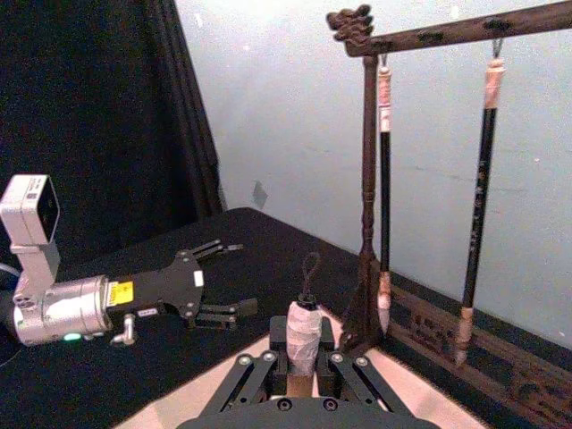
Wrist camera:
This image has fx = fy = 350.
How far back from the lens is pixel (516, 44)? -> approx. 0.337 meters
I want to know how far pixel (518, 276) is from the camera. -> approx. 0.415 meters
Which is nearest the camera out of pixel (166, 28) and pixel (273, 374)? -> pixel (273, 374)
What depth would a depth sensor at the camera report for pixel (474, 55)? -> approx. 0.370 meters
